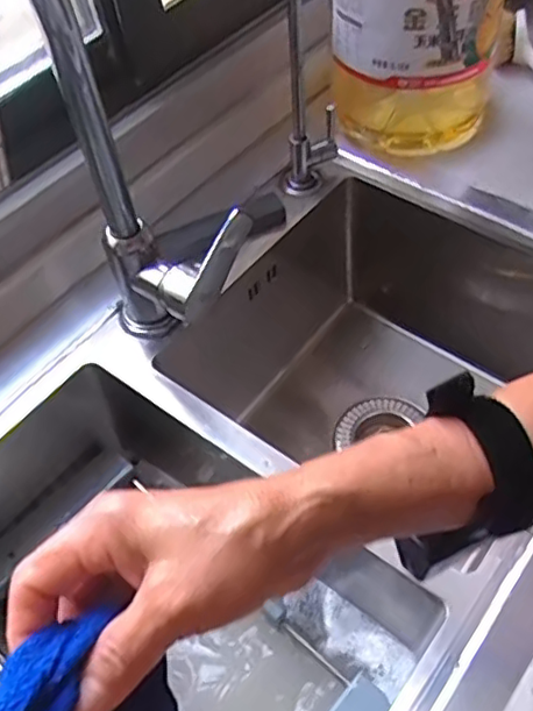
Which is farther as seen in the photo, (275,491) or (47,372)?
(47,372)

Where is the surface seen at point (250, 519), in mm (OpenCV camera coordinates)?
(-6, 63, 270)

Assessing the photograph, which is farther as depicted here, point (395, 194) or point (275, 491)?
point (395, 194)

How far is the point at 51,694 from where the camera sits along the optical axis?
10.62 inches

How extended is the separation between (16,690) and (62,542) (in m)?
0.055

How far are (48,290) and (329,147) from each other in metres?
0.330

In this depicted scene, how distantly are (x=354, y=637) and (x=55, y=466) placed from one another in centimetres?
33.3

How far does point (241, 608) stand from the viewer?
0.883ft

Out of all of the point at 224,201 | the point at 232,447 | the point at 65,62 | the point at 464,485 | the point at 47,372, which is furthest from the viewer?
the point at 224,201

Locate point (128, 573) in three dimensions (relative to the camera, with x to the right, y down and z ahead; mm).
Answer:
(-54, 86, 280)

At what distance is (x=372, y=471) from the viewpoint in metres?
0.283

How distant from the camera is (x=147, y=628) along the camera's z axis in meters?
0.266

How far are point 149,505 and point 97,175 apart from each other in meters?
0.309

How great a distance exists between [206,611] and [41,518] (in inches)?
18.37

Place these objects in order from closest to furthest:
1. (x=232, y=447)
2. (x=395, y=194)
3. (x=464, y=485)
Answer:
(x=464, y=485) < (x=232, y=447) < (x=395, y=194)

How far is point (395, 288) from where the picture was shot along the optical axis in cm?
83.4

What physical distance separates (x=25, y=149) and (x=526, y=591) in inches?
22.02

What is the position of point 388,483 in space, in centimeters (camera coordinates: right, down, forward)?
(5.0, 5.2, 28.2)

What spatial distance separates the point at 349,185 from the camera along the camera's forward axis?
0.752 m

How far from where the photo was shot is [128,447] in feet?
2.338

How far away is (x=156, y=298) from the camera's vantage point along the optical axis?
0.582m

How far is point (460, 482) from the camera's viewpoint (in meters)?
0.287

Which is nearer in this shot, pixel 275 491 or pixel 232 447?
pixel 275 491
